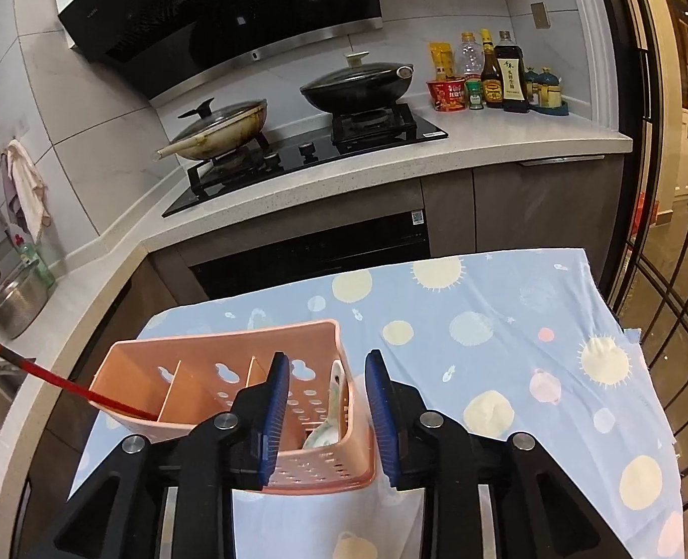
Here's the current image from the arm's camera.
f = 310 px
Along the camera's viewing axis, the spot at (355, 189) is 0.609 m out.
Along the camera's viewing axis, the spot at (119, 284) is 0.560 m out.
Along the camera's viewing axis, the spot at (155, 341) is 0.190 m out.
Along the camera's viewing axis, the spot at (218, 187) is 0.759 m out.
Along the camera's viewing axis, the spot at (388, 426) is 0.079 m out.
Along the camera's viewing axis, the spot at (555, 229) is 0.678 m out.
